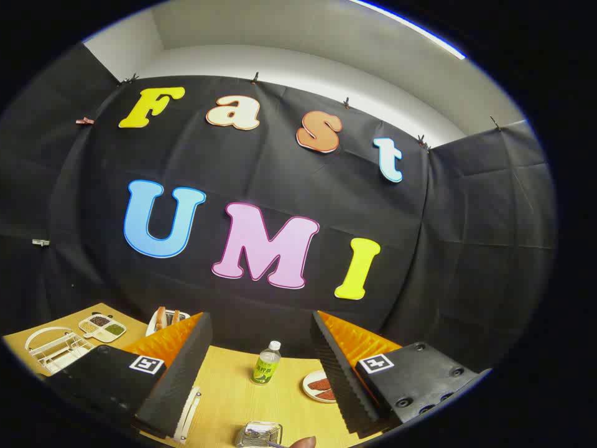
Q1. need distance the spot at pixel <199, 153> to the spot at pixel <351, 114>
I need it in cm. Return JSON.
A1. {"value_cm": 76.6}

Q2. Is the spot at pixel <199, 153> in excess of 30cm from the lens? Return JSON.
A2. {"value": true}

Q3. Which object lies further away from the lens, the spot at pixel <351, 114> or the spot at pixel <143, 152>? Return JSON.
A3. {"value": "spot at pixel <351, 114>"}

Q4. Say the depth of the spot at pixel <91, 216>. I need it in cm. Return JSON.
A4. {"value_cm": 52.1}

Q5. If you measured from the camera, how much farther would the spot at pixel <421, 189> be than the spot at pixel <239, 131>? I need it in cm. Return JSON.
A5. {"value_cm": 24.9}

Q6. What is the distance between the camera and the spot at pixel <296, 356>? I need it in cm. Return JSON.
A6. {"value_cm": 69.7}

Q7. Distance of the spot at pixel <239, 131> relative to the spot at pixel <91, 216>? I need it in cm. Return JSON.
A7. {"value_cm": 76.7}

